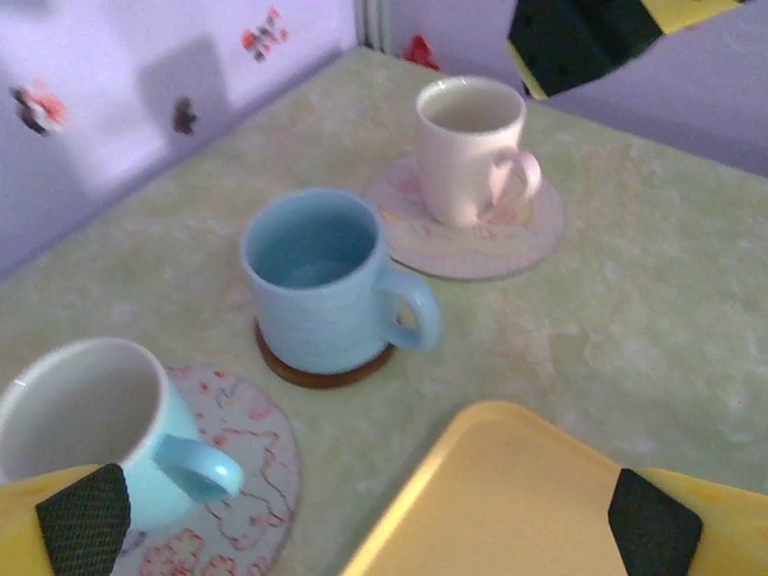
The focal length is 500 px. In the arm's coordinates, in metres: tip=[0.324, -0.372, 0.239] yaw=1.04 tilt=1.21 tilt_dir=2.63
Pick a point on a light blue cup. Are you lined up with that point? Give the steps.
Light blue cup: at (80, 432)
Where the gripper would land if it went straight down: below the picture
Error right in the picture ≈ -0.167 m
Error up in the picture ≈ 0.079 m
Picture right, in the arm's axes = (cos(yaw), sin(yaw)) = (cos(1.04), sin(1.04)) = (0.506, 0.862)
Picture up, in the arm's axes = (-sin(yaw), cos(yaw)) = (-0.862, 0.506)
Move = error right × picture right + error up × picture up = -0.167 × (0.506, 0.862) + 0.079 × (-0.862, 0.506) = (-0.153, -0.104) m
Goal = tip + move = (0.324, -0.372) + (-0.153, -0.104) = (0.171, -0.476) m
Length of the move = √((-0.153)² + (-0.104)²) = 0.185 m
Lined up (within 0.02 m)? 0.185 ≥ 0.02, so no
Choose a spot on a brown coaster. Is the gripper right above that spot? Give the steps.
Brown coaster: at (324, 380)
Where the gripper would land if it went straight down: below the picture
Error right in the picture ≈ -0.043 m
Error up in the picture ≈ 0.144 m
Picture right, in the arm's axes = (cos(yaw), sin(yaw)) = (cos(1.04), sin(1.04)) = (0.506, 0.862)
Picture up, in the arm's axes = (-sin(yaw), cos(yaw)) = (-0.862, 0.506)
Move = error right × picture right + error up × picture up = -0.043 × (0.506, 0.862) + 0.144 × (-0.862, 0.506) = (-0.146, 0.036) m
Goal = tip + move = (0.324, -0.372) + (-0.146, 0.036) = (0.178, -0.336) m
Length of the move = √((-0.146)² + 0.036²) = 0.150 m
Lined up (within 0.02 m)? 0.150 ≥ 0.02, so no
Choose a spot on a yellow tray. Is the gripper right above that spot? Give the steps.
Yellow tray: at (525, 509)
Where the gripper would land if it went straight down: below the picture
Error right in the picture ≈ 0.080 m
Error up in the picture ≈ 0.059 m
Picture right, in the arm's axes = (cos(yaw), sin(yaw)) = (cos(1.04), sin(1.04)) = (0.506, 0.862)
Picture up, in the arm's axes = (-sin(yaw), cos(yaw)) = (-0.862, 0.506)
Move = error right × picture right + error up × picture up = 0.080 × (0.506, 0.862) + 0.059 × (-0.862, 0.506) = (-0.010, 0.099) m
Goal = tip + move = (0.324, -0.372) + (-0.010, 0.099) = (0.314, -0.273) m
Length of the move = √((-0.010)² + 0.099²) = 0.100 m
Lined up (within 0.02 m)? 0.100 ≥ 0.02, so no
